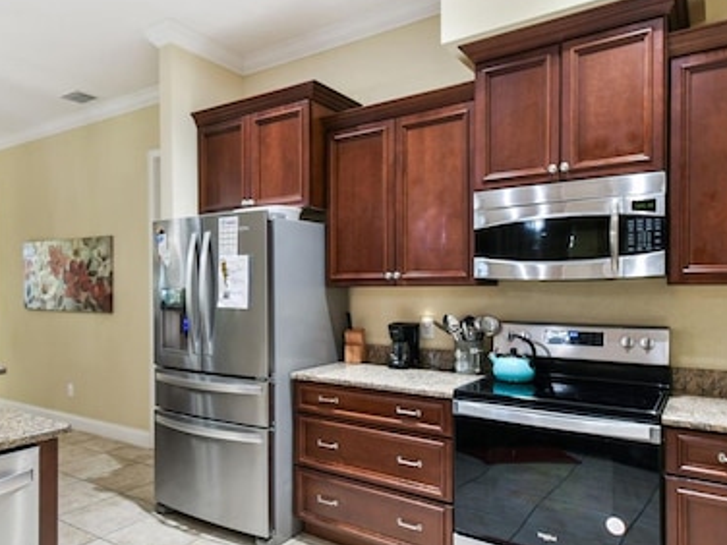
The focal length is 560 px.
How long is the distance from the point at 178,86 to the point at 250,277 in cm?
151

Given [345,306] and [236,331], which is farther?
[345,306]

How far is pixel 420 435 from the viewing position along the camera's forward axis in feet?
8.49

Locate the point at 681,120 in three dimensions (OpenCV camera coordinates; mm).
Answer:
(1214, -581, 2295)

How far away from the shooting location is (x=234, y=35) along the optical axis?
3.65 metres

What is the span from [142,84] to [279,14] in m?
1.64

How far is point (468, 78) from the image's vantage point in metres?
3.19

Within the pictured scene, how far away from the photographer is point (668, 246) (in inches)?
91.0

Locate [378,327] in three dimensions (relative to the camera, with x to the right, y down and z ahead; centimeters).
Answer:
(8, 34, 341)

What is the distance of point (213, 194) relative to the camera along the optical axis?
3.52m

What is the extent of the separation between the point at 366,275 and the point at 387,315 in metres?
0.37

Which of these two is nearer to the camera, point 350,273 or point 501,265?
point 501,265

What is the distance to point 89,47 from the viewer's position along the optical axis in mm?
3747

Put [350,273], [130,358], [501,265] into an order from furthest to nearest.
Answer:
[130,358] > [350,273] > [501,265]

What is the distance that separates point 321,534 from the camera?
2971mm

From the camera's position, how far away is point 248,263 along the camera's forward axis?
9.47 feet

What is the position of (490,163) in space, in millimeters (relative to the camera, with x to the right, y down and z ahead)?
(569, -496, 2649)

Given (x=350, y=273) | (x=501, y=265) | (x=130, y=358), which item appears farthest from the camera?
(x=130, y=358)

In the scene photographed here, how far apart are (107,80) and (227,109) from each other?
159 centimetres

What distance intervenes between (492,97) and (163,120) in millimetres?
2068

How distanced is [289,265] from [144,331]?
86.1 inches

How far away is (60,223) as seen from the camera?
5.18 meters

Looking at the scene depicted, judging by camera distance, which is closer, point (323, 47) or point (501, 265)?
point (501, 265)
